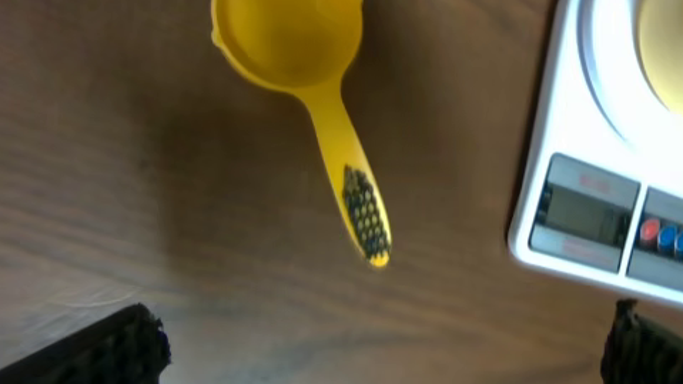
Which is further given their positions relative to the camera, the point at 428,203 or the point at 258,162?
the point at 428,203

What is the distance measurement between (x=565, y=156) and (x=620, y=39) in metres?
0.072

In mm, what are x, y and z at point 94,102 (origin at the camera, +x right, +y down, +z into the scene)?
(-104, -38, 206)

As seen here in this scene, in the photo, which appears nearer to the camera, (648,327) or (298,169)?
(648,327)

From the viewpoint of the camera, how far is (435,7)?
251 millimetres

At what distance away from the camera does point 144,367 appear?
98 millimetres

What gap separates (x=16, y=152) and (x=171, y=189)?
6.0 centimetres

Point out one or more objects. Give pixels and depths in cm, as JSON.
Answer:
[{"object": "yellow scoop", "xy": [293, 50], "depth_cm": 22.5}, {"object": "scale", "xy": [613, 221], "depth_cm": 25.4}]

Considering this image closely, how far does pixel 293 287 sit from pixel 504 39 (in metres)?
0.183

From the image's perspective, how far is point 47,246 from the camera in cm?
20.0

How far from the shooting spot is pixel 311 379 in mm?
225

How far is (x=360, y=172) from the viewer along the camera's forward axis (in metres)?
0.218

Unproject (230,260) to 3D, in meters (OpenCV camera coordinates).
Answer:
(-0.050, 0.031, 0.218)

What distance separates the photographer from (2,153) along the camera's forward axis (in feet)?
0.648

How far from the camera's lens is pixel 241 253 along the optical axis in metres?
0.219

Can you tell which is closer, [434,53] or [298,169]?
[298,169]

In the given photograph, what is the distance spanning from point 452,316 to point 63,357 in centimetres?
20.2

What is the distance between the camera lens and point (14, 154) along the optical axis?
19.9cm
